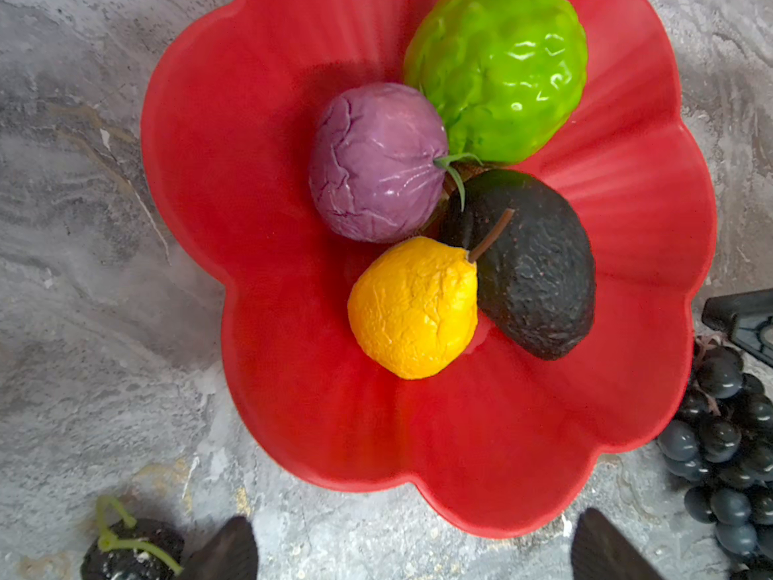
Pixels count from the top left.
1. Reading the picture like a line of English text, which of the yellow fruit at (x=410, y=305) or the dark avocado at (x=539, y=263) would you reach first?
The yellow fruit.
2. A hand reaching in from which edge of the photo is less likely to knock the dark avocado at (x=539, y=263), left or right?
Left.
3. Placing cropped thumbnails of the purple fruit at (x=375, y=175) and the bumpy green ball at (x=494, y=59) side by side in their original left-to-right order, which would be at the left end, the bumpy green ball at (x=494, y=59) or the purple fruit at (x=375, y=175)?
The purple fruit.
4. If the bumpy green ball at (x=494, y=59) is to end up where the purple fruit at (x=375, y=175) is now, must it go left or right in the camera view?
Left.
